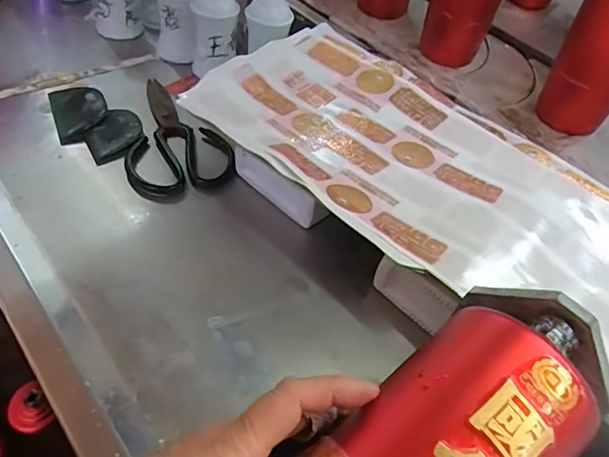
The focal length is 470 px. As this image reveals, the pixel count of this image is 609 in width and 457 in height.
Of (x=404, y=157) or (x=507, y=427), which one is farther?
(x=404, y=157)

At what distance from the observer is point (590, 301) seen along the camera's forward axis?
1.157 ft

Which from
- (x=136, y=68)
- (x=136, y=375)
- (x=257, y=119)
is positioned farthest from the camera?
(x=136, y=68)

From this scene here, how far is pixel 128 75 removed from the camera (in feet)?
1.887

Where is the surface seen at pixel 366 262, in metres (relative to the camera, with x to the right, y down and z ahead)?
(0.058, 0.031, 0.441)

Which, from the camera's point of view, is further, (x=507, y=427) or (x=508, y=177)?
(x=508, y=177)

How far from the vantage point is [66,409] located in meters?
0.306

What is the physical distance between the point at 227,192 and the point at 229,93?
0.324 ft

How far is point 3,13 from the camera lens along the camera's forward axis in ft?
2.018

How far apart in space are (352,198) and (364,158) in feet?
0.213

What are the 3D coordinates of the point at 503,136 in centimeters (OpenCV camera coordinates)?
(19.9, -9.3, 47.5)

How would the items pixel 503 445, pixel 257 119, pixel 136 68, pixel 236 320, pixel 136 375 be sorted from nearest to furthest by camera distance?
pixel 503 445
pixel 136 375
pixel 236 320
pixel 257 119
pixel 136 68

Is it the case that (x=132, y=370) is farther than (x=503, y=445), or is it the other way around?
(x=132, y=370)

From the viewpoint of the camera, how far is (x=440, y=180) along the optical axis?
0.434 metres

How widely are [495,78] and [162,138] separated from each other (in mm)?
429

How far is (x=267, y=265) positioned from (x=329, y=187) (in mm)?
87

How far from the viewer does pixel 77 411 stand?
307 millimetres

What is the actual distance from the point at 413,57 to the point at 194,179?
0.343m

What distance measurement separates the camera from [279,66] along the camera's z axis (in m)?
0.510

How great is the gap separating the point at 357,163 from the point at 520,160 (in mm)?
158

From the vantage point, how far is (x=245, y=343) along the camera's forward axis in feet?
1.184

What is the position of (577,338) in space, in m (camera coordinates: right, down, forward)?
(0.147, 0.059, 0.256)

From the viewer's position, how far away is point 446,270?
35.0 cm
